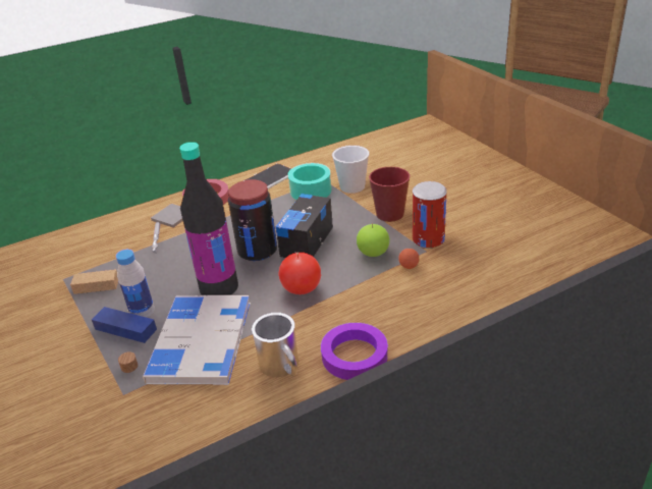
(1) Estimate the camera's range to the cup at pixel (389, 196). Round it.
Solution: 135 centimetres
(2) What's the distance from my viewpoint to the box at pixel (305, 226)? Round it.
Solution: 127 centimetres
(3) How far does the camera sit from pixel (87, 326)? Round it.
Solution: 119 centimetres
(4) Work out how far pixel (62, 406) is from the camera's viewpoint. Round it.
Solution: 103 centimetres
(5) How far is pixel (460, 364) from where the picture was taken? Round it.
Solution: 94 centimetres
